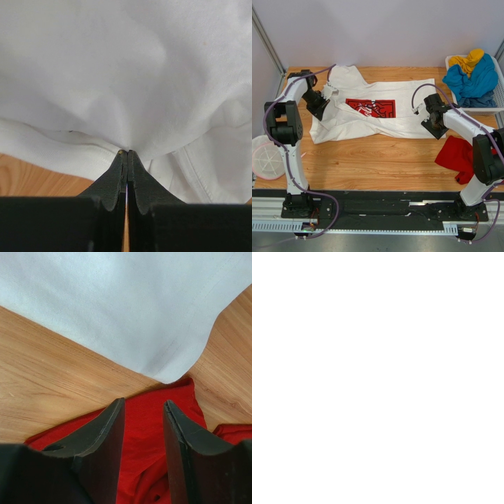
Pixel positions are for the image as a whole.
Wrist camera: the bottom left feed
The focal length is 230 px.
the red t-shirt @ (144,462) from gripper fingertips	0.110 metres
